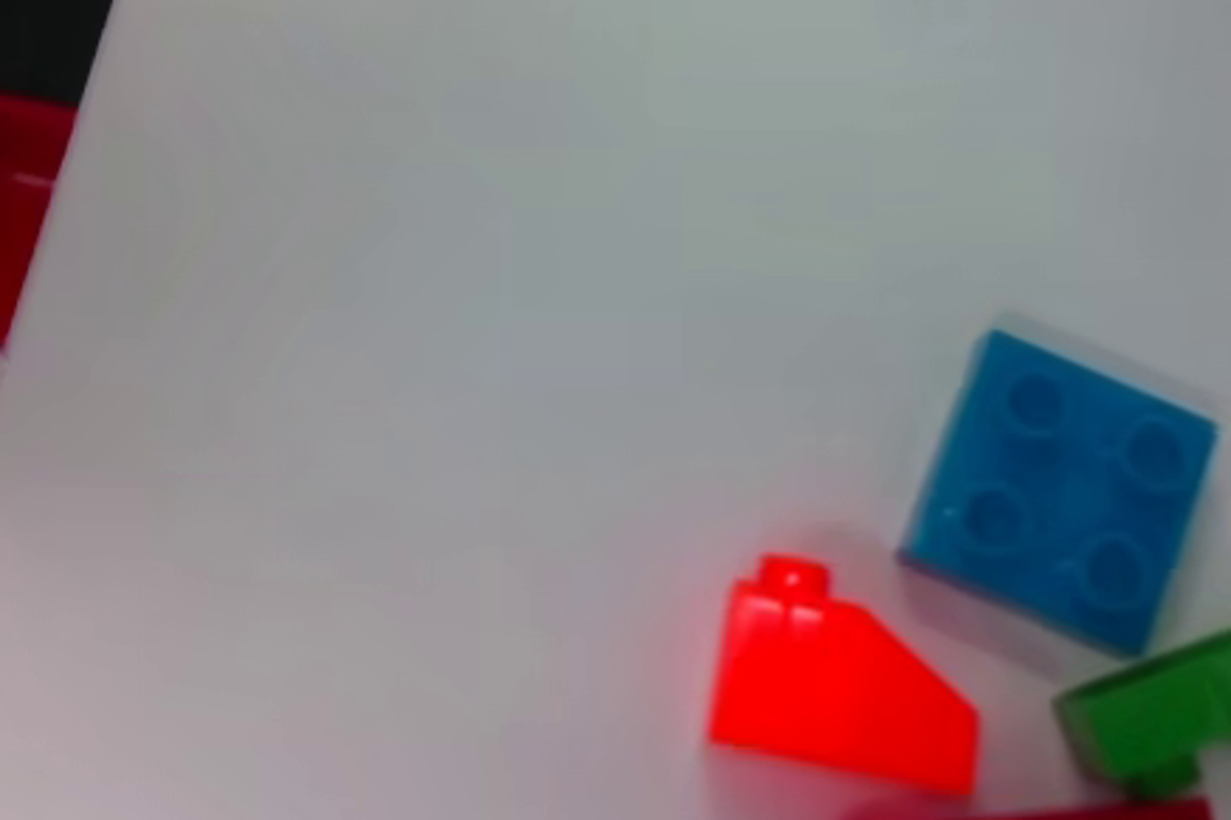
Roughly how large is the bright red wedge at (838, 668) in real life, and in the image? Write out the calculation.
Physical size ≈ 2.9 cm
Opposite edges: (723, 644), (966, 696)
Size in the image = √((966 − 723)² + (696 − 644)²) = 249 px
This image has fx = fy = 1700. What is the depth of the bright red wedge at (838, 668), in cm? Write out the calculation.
Depth = focal length × physical size ÷ size in the image = 1700 × 2.9 ÷ 249 = 19.8 cm
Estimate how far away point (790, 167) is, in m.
0.232
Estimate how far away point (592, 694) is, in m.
0.213
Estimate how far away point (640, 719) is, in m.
0.212
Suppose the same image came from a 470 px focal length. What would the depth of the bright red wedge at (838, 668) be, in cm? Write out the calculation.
Depth = focal length × physical size ÷ size in the image = 470 × 2.9 ÷ 249 = 5.5 cm
